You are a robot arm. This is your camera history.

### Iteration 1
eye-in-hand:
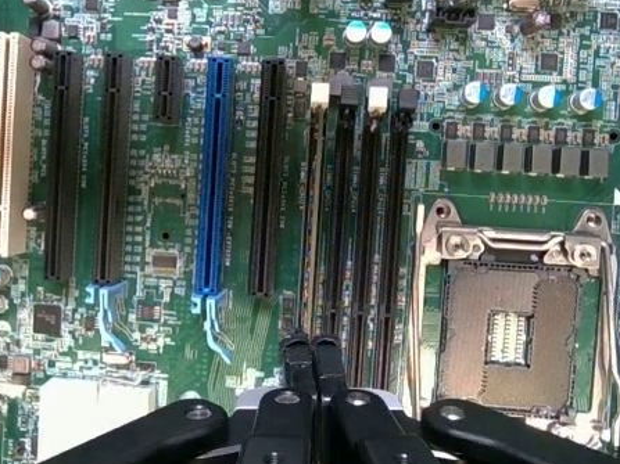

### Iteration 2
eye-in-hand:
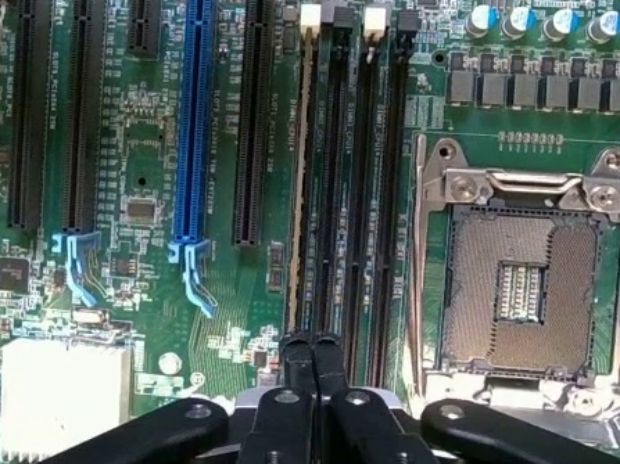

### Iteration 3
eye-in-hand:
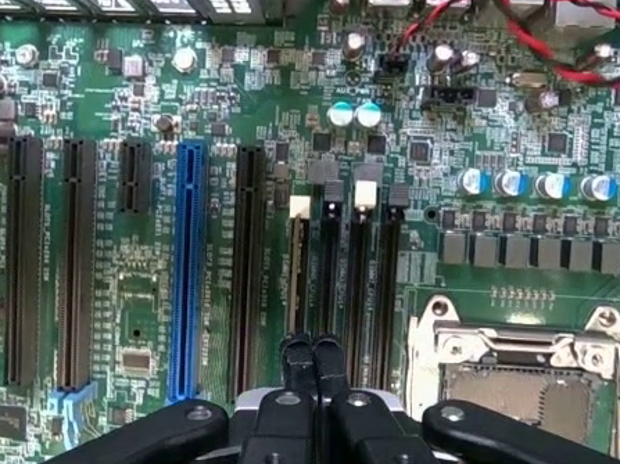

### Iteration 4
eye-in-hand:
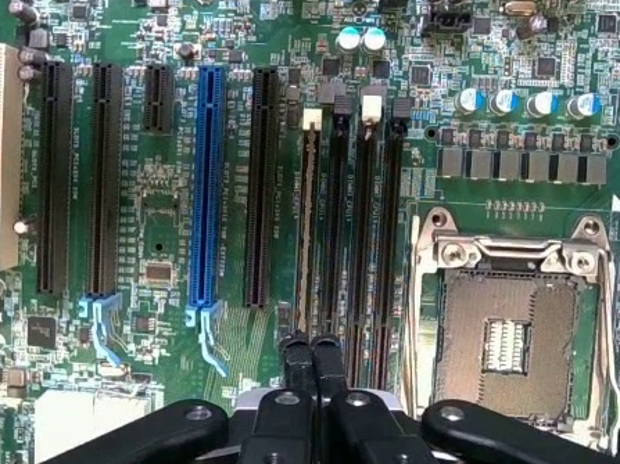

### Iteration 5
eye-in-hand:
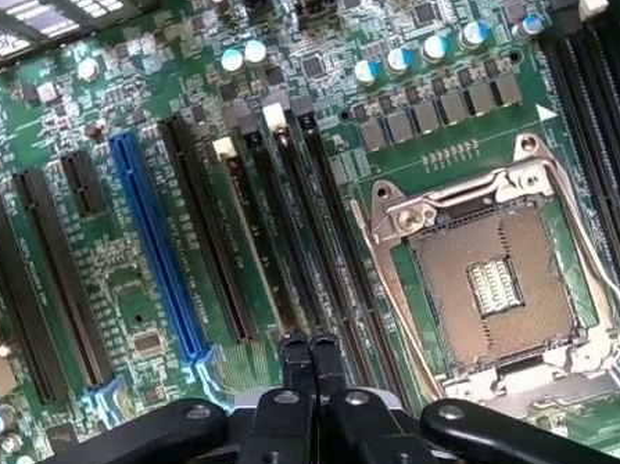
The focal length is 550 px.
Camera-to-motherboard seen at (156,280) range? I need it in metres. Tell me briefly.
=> About 0.203 meters from the camera.
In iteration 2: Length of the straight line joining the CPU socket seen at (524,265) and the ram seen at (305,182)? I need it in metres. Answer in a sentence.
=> I'd say 0.080 meters.
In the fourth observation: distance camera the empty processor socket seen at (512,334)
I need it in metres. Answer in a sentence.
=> The camera is 0.215 meters from the empty processor socket seen at (512,334).
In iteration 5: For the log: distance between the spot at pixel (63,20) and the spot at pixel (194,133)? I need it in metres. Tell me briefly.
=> Just about 0.063 meters.
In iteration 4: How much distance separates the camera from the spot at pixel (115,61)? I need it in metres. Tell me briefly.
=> 0.205 meters.
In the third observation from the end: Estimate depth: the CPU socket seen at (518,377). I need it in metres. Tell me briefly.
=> 0.196 meters from the camera.
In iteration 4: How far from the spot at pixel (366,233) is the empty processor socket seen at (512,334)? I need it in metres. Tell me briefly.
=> 0.067 meters or so.
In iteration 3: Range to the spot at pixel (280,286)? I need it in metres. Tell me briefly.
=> Depth: 0.195 meters.
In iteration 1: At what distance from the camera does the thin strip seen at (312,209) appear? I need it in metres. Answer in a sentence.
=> That's 0.210 meters.
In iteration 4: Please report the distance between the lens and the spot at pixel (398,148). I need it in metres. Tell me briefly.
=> 0.203 meters or so.
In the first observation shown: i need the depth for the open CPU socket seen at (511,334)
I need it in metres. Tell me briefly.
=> Approximately 0.216 meters.
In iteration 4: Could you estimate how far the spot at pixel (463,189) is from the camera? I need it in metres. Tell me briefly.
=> About 0.210 meters.
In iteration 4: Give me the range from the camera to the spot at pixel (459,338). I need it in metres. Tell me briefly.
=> Close to 0.214 meters.
